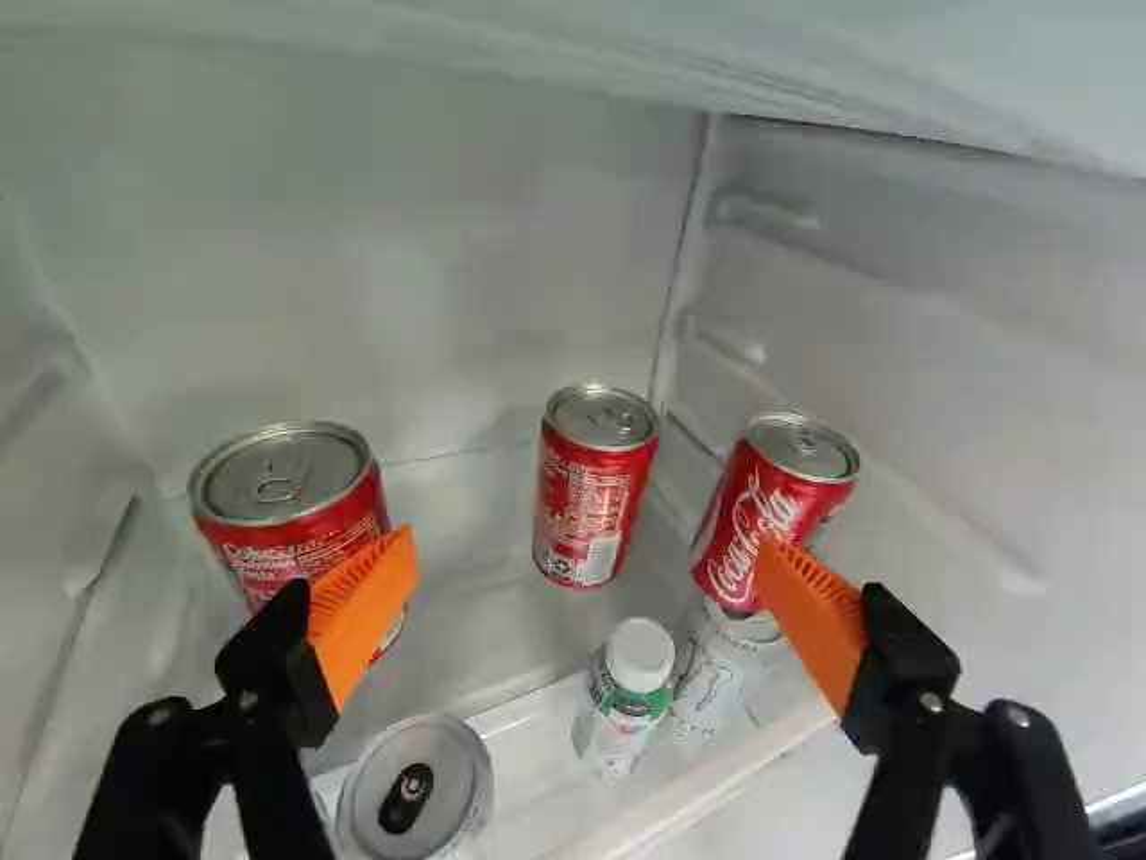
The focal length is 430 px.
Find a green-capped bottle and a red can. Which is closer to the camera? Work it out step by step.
Green-capped bottle: pixel (620, 701), depth ≈ 25.3 cm
Red can: pixel (590, 486), depth ≈ 18.5 cm
Compare the depths: 18.5 < 25.3
Closer: red can
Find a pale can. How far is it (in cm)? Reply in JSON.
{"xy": [717, 678], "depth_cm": 27.2}
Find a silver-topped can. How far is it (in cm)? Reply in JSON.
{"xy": [414, 789], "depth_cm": 17.5}
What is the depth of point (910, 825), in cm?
7.9
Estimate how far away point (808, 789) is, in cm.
32.4
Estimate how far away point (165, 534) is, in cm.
27.1
